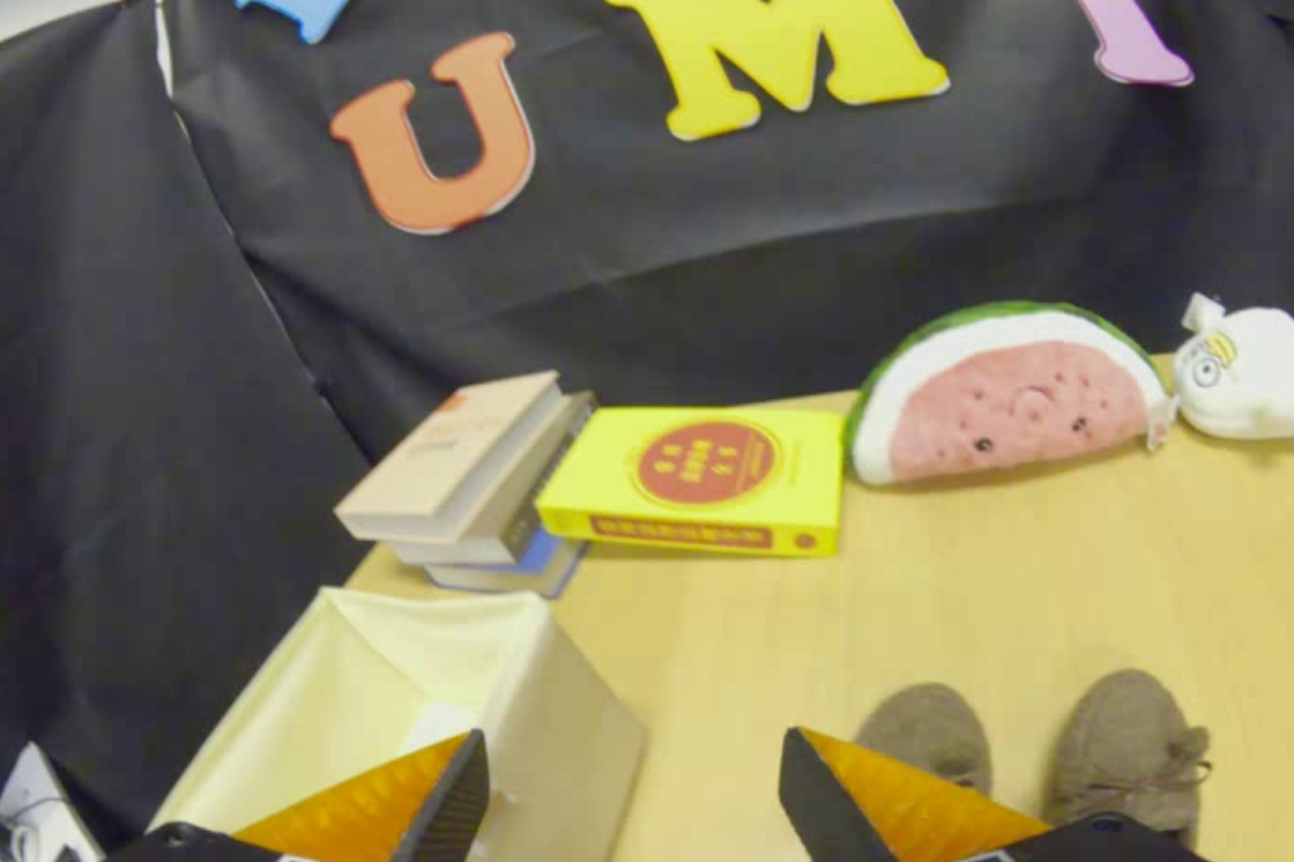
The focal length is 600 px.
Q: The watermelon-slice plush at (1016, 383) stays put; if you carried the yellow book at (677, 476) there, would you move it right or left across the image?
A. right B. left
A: A
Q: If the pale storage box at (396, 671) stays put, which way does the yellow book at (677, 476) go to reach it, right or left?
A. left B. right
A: A
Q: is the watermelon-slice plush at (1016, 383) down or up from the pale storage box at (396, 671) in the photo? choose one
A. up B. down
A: A
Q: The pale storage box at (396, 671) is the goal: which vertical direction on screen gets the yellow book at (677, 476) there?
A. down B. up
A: A
